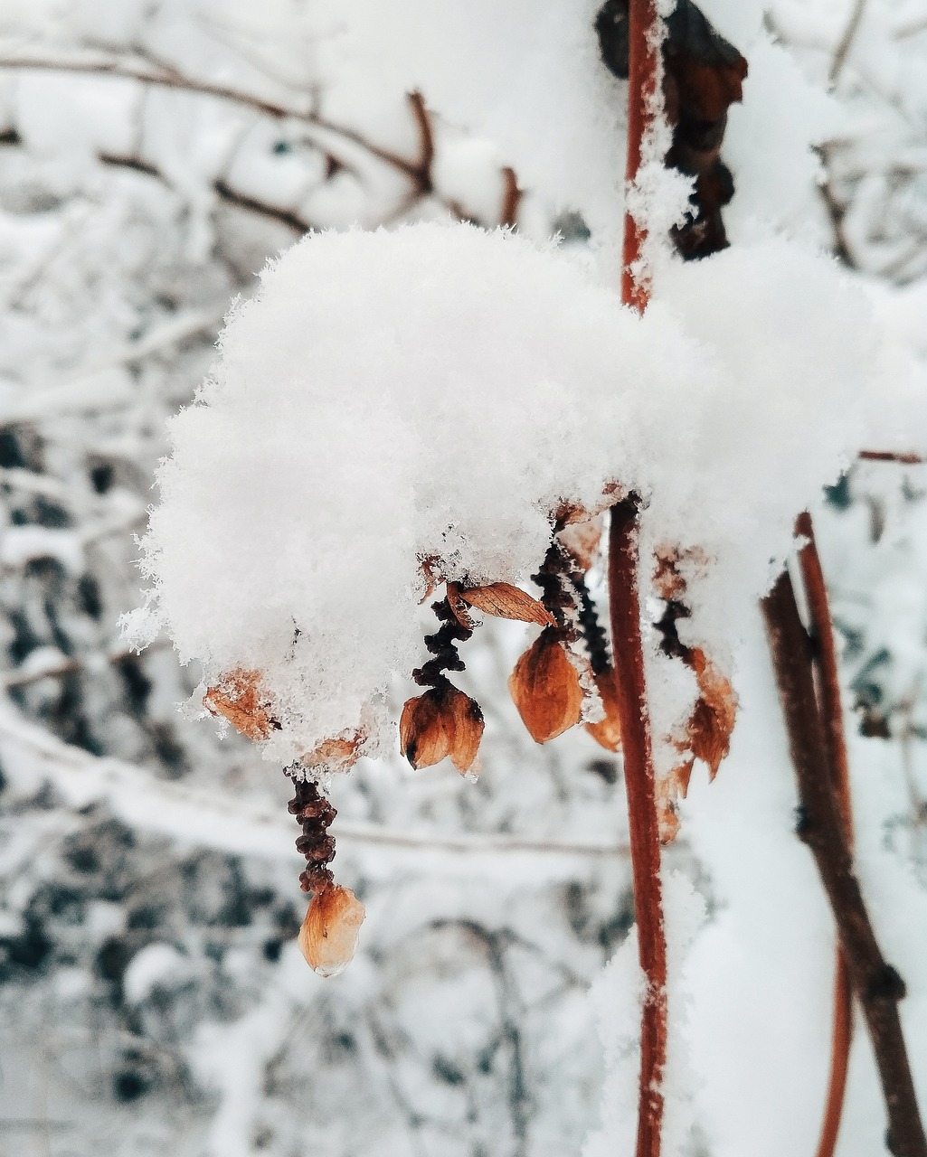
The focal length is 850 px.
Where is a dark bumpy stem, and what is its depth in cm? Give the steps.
Position in the image: (572, 604)
Endpoints: (547, 548), (603, 670)
Span in the image = sqrt((603 - 547)^2 + (670 - 548)^2) = 134 px
Actual span: about 1.7 cm
Distance = focal length * actual span / span in the image = 850 * 1.7 / 134 = 10.8 cm
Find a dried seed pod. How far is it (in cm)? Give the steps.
Position in the image: (711, 713)
Endpoints: (703, 651), (713, 777)
Span in the image = sqrt((713 - 703)^2 + (777 - 651)^2) = 126 px
Actual span: about 2.0 cm
Distance = focal length * actual span / span in the image = 850 * 2.0 / 126 = 13.5 cm
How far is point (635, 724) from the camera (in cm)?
10.6
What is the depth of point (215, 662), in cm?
9.3
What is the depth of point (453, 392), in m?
0.102
